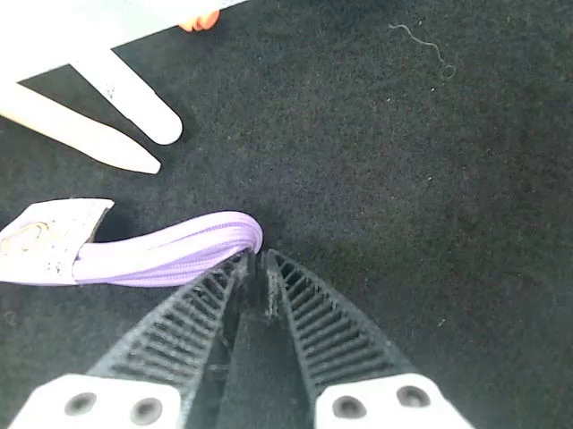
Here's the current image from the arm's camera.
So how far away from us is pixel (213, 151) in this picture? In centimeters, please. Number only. 15
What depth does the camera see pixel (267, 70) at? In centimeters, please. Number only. 15
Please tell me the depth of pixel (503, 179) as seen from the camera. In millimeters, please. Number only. 149
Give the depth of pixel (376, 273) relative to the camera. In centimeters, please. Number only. 14
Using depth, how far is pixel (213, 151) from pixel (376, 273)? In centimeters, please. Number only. 7
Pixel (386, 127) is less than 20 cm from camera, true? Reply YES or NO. YES.
